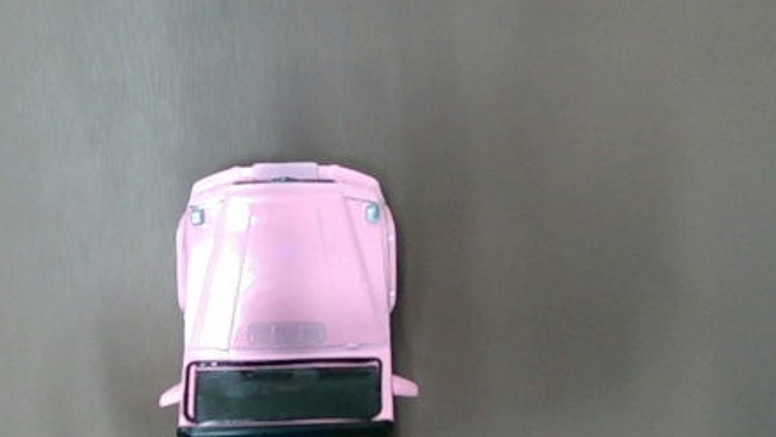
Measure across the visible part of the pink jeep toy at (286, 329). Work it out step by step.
Real span ≈ 5.8 cm
Edges: (283, 163), (288, 421)
Span in pixels = √((288 − 283)² + (421 − 163)²) = 258 px
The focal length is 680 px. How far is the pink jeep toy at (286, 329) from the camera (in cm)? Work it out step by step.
Distance from the camera = focal length × real span ÷ span in pixels = 680 × 5.8 ÷ 258 = 15.3 cm
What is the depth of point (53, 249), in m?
0.176
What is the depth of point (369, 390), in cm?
14.4
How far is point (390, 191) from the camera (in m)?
0.178
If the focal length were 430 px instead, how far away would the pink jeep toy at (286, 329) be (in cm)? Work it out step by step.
Distance from the camera = focal length × real span ÷ span in pixels = 430 × 5.8 ÷ 258 = 9.7 cm
